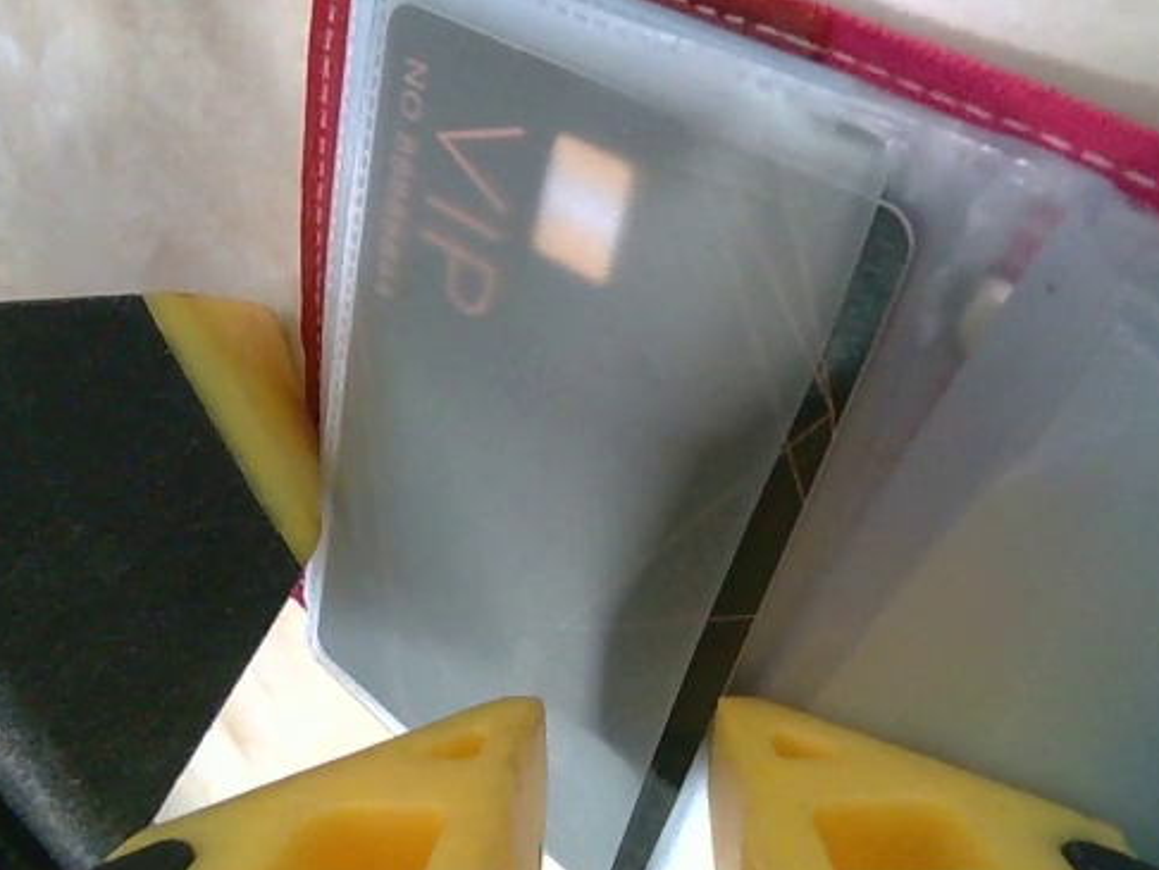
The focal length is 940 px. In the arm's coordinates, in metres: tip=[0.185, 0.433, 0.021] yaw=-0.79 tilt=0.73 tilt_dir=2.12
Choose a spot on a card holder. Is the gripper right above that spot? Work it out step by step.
Card holder: pixel (678, 246)
Where the gripper would land: (661, 718)
Error right in the image ≈ 0.001 m
Error up in the image ≈ 0.048 m
Image right, in the arm's axes = (cos(yaw), sin(yaw)) = (cos(-0.79), sin(-0.79)) = (0.704, -0.710)
Image up, in the arm's axes = (-sin(yaw), cos(yaw)) = (0.710, 0.704)
Move = error right × image right + error up × image up = 0.001 × (0.704, -0.710) + 0.048 × (0.710, 0.704) = (0.035, 0.033) m
New position = tip + move = (0.185, 0.433) + (0.035, 0.033) = (0.220, 0.466) m
Distance to move = √(0.035² + 0.033²) = 0.048 m
Lined up (within 0.02 m)? 0.048 ≥ 0.02, so no
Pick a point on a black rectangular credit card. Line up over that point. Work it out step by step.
Black rectangular credit card: pixel (618, 308)
Where the gripper would land: (661, 718)
Error right in the image ≈ -0.004 m
Error up in the image ≈ 0.042 m
Image right, in the arm's axes = (cos(yaw), sin(yaw)) = (cos(-0.79), sin(-0.79)) = (0.704, -0.710)
Image up, in the arm's axes = (-sin(yaw), cos(yaw)) = (0.710, 0.704)
Move = error right × image right + error up × image up = -0.004 × (0.704, -0.710) + 0.042 × (0.710, 0.704) = (0.027, 0.032) m
New position = tip + move = (0.185, 0.433) + (0.027, 0.032) = (0.212, 0.465) m
Distance to move = √(0.027² + 0.032²) = 0.042 m
Lined up already (within 0.02 m)? 0.042 ≥ 0.02, so no
